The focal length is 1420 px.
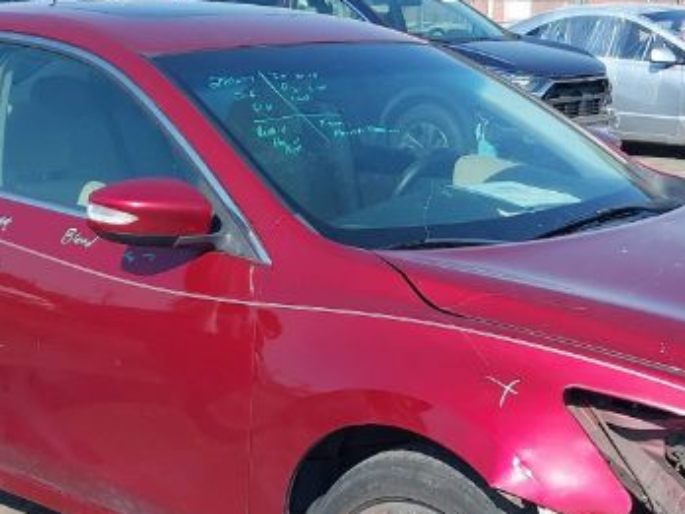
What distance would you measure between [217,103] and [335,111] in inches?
14.8

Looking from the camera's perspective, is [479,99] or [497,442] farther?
[479,99]

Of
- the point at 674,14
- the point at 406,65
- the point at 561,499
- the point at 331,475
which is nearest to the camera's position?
the point at 561,499

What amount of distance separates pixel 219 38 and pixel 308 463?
1538mm

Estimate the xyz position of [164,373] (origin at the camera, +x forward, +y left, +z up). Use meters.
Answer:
(3.90, 0.49, -0.32)

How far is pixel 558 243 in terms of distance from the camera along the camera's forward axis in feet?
12.7

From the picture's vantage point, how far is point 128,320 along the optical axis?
398cm

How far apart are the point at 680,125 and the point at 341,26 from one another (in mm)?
10052

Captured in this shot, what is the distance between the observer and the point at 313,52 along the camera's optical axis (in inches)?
183

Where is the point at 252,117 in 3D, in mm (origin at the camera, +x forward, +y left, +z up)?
(4149, 258, 401)

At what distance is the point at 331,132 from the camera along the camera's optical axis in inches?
166

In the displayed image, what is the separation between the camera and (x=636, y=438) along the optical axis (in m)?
3.20

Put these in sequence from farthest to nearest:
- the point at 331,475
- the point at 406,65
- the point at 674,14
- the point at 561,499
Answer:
the point at 674,14
the point at 406,65
the point at 331,475
the point at 561,499

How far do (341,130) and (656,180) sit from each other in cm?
122

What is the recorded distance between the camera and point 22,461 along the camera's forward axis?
14.6 ft

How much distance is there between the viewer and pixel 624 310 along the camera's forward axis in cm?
334

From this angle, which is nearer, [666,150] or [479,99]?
[479,99]

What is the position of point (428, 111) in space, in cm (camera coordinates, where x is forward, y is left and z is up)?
(454, -27, 46)

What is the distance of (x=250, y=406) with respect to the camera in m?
3.71

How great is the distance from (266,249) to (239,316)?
0.19 meters

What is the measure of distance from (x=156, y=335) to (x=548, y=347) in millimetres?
1196

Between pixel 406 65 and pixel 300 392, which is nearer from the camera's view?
pixel 300 392

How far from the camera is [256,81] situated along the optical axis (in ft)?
14.2
